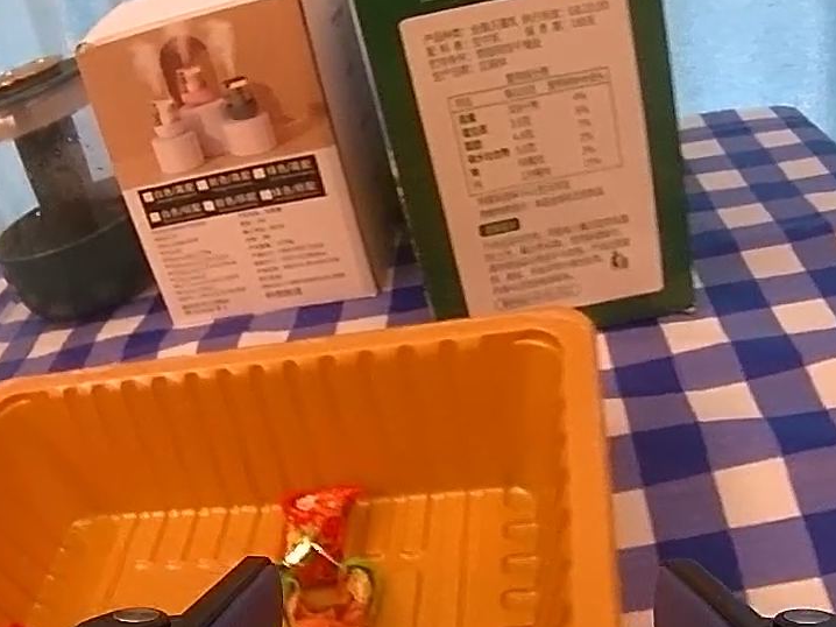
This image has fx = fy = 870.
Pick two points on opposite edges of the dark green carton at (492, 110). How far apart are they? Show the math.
Real span ≈ 12.6 cm
Opposite edges: (385, 125), (671, 87)
Span in pixels = √((671 − 385)² + (125 − 87)²) = 289 px
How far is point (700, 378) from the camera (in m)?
0.38
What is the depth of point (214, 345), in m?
0.49
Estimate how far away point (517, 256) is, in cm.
40.3
